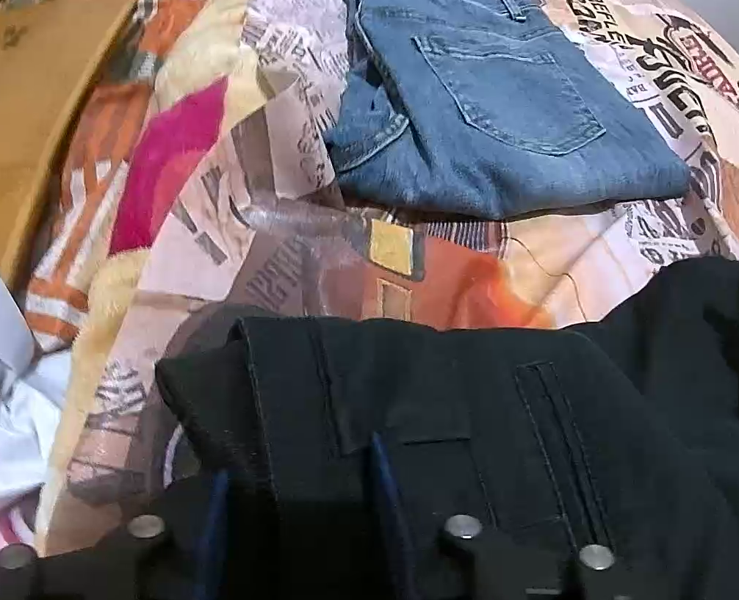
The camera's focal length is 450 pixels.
- Find the distance between the spot at [66, 415] and the camera. I need it in m.
- About 0.108 meters from the camera.
- distance from camera to the spot at [127, 488] (m)?
- Roughly 0.096 meters.
- What distance separates the spot at [189, 322] from the camera (m)?
- 0.130 meters, roughly.
- Distance of the spot at [618, 302] from the lens (m)?
- 0.199 meters from the camera.
